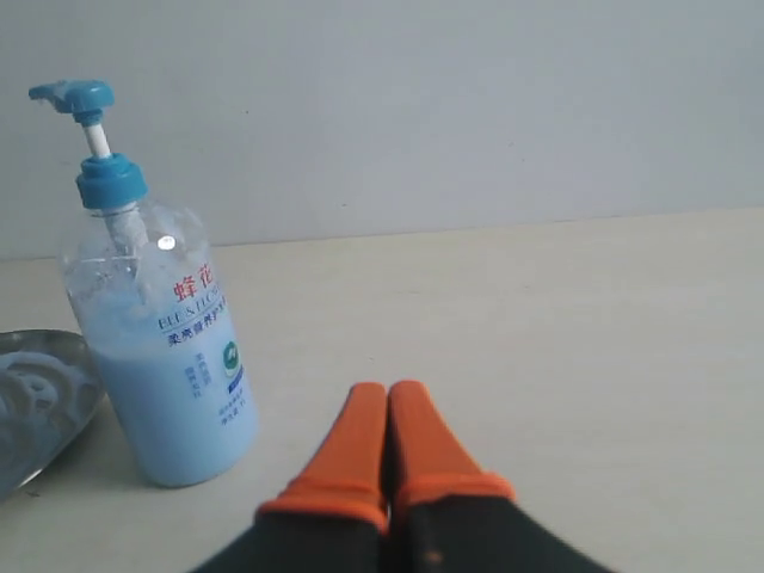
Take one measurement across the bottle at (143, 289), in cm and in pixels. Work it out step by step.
Real size ≈ 26.4 cm
Edge pixels: (81, 80), (201, 481)
Size in pixels = sqrt((201 - 81)^2 + (481 - 80)^2) = 419 px
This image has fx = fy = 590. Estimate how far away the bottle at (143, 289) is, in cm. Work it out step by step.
Depth = focal length * real size / size in pixels = 590 * 26.4 / 419 = 37.2 cm
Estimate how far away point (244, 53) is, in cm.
63.4
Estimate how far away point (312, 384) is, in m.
0.487
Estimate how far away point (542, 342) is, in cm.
50.5
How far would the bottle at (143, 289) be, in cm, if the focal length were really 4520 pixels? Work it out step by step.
Depth = focal length * real size / size in pixels = 4520 * 26.4 / 419 = 284.8 cm
